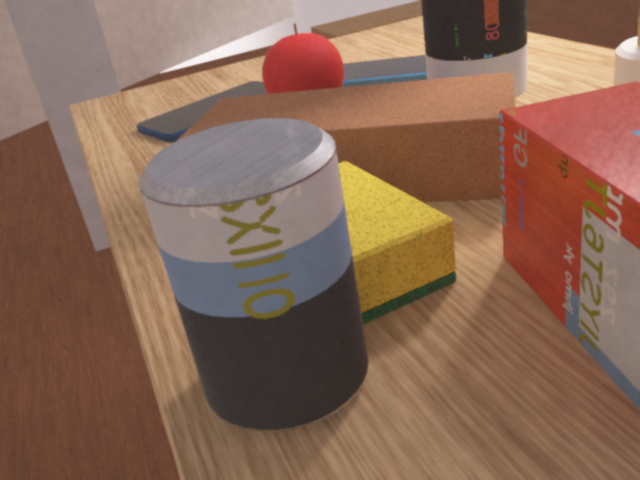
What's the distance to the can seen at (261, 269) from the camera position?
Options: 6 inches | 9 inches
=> 9 inches
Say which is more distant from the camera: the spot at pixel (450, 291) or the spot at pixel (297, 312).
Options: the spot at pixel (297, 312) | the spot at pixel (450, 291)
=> the spot at pixel (450, 291)
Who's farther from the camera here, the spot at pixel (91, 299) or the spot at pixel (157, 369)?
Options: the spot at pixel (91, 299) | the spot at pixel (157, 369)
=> the spot at pixel (91, 299)
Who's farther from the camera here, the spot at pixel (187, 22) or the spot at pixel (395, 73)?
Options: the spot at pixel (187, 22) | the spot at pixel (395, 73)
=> the spot at pixel (187, 22)
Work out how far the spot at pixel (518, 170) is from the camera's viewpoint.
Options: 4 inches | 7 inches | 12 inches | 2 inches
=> 12 inches
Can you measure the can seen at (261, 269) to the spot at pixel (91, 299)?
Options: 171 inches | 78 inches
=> 78 inches
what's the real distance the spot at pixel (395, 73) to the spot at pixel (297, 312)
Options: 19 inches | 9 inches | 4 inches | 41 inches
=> 19 inches
